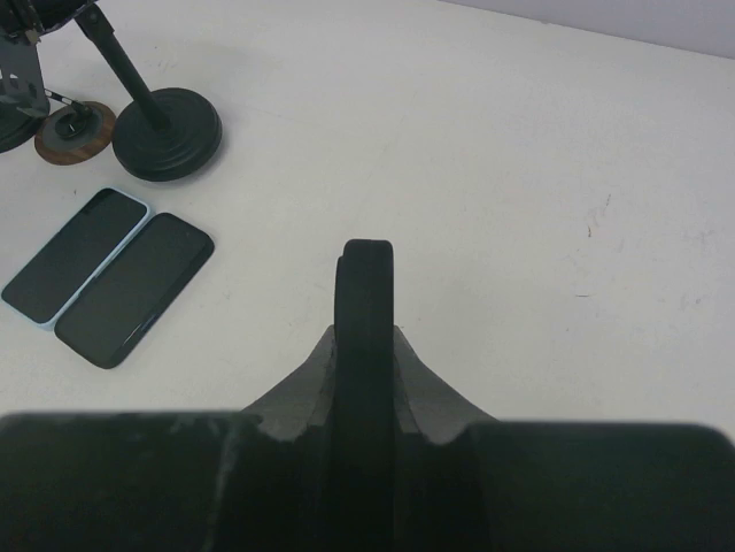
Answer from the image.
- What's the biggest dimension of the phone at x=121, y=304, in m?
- Approx. 0.149 metres
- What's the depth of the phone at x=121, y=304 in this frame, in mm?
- Approx. 403 millimetres
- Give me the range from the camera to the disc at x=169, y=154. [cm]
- Approx. 45.9 centimetres
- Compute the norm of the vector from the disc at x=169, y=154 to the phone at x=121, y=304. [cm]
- Approx. 16.2 centimetres
